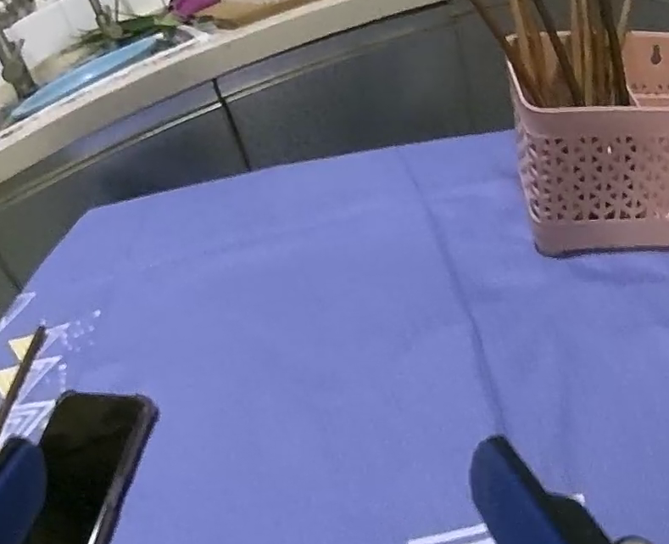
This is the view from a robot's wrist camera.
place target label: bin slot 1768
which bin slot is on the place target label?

slot 1768

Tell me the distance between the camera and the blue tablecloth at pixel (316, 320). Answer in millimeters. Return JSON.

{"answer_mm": 331}

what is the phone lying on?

the blue tablecloth

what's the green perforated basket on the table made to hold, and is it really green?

The basket is pink, not green, and it's holding thin sticks.

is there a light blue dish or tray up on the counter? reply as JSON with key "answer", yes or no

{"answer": "yes"}

